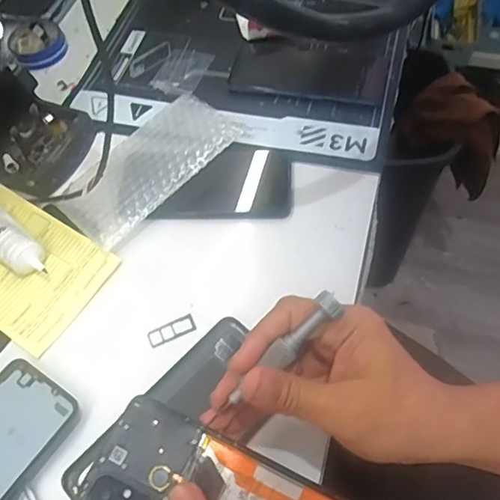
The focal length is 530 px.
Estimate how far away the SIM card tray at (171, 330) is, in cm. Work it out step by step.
Edges: (148, 341), (194, 321)
Real size ≈ 4.0 cm
Size in the image = √((194 - 148)² + (341 - 321)²) = 50 px
Distance from the camera = focal length · real size / size in the image = 530 · 4.0 / 50 = 42.4 cm
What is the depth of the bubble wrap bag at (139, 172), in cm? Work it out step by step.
Edges: (78, 228), (214, 109)
Real size ≈ 17.1 cm
Size in the image = √((214 - 78)² + (228 - 109)²) = 181 px
Distance from the camera = focal length · real size / size in the image = 530 · 17.1 / 181 = 50.1 cm
